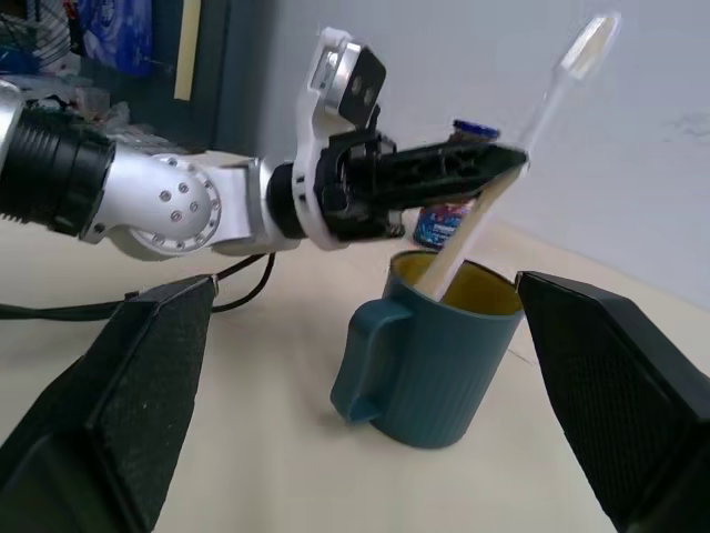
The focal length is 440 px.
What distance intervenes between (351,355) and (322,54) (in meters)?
0.168

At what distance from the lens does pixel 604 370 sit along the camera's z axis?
2.77 inches

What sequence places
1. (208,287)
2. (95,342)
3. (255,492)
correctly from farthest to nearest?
(255,492) > (208,287) > (95,342)

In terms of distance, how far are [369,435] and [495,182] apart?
161 mm

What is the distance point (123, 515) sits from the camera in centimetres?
6.2

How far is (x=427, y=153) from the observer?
22.8 cm

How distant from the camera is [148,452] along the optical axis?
6.7cm

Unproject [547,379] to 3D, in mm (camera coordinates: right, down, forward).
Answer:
(40, 23, 90)

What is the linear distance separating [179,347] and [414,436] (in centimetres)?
21.0

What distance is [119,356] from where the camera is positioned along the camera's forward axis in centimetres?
6.3

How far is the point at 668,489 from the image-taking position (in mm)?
60

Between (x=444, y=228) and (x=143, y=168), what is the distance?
17.02 inches

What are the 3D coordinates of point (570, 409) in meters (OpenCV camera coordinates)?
(0.040, 0.026, 0.080)

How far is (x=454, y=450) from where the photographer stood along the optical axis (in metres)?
0.265

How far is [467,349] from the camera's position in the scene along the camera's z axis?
0.770ft

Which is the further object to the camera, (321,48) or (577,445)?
(321,48)

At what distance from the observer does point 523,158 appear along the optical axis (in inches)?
8.39

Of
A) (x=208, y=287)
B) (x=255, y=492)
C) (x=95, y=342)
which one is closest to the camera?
(x=95, y=342)

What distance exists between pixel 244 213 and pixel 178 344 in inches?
7.91

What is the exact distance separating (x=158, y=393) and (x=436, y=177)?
18.7 cm

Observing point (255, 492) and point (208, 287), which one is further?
point (255, 492)

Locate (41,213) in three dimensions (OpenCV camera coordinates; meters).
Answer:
(-0.152, -0.026, 0.215)

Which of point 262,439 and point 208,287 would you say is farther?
point 262,439
